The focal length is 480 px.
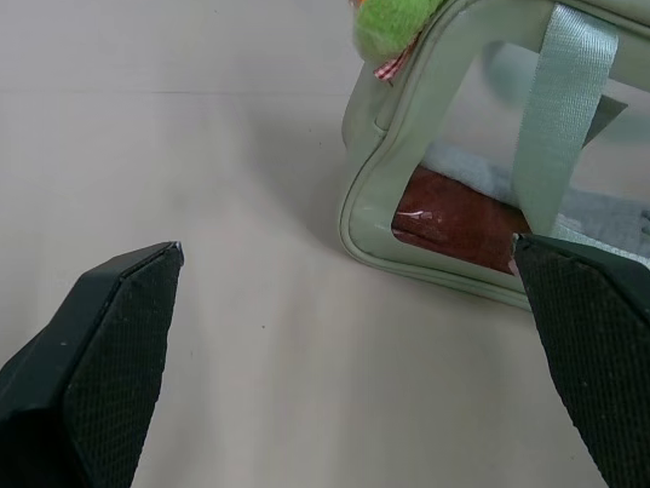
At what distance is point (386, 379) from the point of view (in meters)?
0.216

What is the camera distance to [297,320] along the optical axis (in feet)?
0.730

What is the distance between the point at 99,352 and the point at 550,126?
18.9 centimetres

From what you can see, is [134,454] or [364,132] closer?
[134,454]

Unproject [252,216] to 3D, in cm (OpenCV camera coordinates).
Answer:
(-4.0, -1.5, 25.9)

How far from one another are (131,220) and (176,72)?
0.154 metres

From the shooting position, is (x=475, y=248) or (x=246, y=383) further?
(x=475, y=248)

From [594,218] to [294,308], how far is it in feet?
0.586

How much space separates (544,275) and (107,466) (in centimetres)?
8.1

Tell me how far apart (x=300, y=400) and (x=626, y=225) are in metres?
0.210

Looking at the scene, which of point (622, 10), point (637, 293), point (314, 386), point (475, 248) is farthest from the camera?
point (475, 248)

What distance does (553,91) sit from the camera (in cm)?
18.6

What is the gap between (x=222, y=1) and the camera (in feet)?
1.453

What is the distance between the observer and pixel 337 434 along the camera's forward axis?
191mm

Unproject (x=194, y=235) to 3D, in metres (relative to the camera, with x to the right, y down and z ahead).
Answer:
(-0.066, -0.004, 0.237)

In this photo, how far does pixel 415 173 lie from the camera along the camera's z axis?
0.259 m

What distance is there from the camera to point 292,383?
20.0 cm

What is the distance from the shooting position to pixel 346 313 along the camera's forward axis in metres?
0.235

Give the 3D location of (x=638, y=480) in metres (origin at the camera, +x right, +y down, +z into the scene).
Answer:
(0.043, 0.033, 0.067)

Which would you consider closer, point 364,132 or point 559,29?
point 559,29

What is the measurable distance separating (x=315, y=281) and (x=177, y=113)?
151 millimetres

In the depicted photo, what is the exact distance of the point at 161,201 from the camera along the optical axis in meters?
0.245

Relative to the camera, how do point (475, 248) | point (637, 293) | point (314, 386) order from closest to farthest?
point (637, 293), point (314, 386), point (475, 248)
